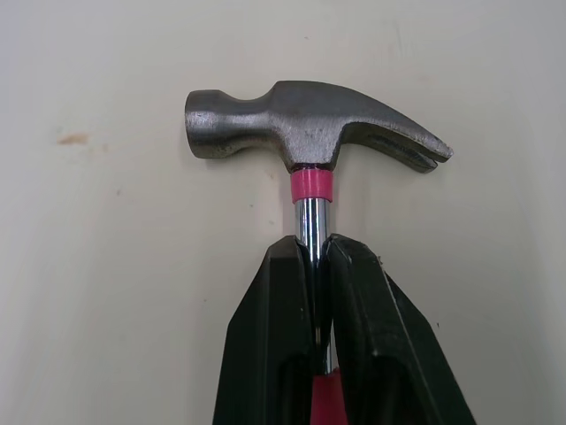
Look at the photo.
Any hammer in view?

yes

